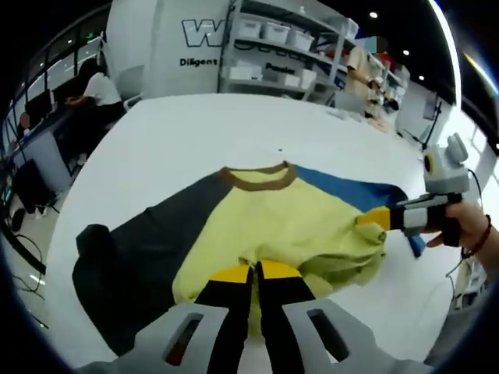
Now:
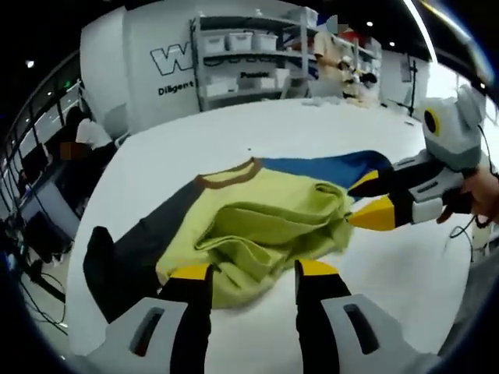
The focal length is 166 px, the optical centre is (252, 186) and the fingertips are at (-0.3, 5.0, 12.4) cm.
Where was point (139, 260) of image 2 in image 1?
[147, 265]
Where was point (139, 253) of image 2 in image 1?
[147, 255]
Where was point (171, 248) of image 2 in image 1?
[191, 257]
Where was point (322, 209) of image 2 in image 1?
[362, 246]
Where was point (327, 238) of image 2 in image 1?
[356, 273]
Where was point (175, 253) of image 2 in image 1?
[195, 265]
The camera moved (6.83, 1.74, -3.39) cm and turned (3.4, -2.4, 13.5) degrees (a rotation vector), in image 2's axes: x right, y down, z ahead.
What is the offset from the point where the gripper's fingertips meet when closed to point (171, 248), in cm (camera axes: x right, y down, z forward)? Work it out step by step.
In image 1: (191, 257)
Lens distortion: too large to triangulate
Depth ≈ 18.6 cm
Right of the camera ≈ -10.6 cm
Down from the camera ≈ 8.0 cm
From the fingertips = (right, down, depth) − fingertips = (-10.6, 8.0, 18.6) − (-0.3, 5.0, 12.4) = (-10.3, 3.0, 6.2) cm
Between the fingers? no
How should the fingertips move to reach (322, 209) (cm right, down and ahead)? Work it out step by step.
In image 1: (362, 246)
Lens distortion: too large to triangulate
Depth ≈ 17.3 cm
Right of the camera ≈ 7.8 cm
Down from the camera ≈ 2.5 cm
From the fingertips = (right, down, depth) − fingertips = (7.8, 2.5, 17.3) − (-0.3, 5.0, 12.4) = (8.1, -2.5, 4.9) cm
Between the fingers? no
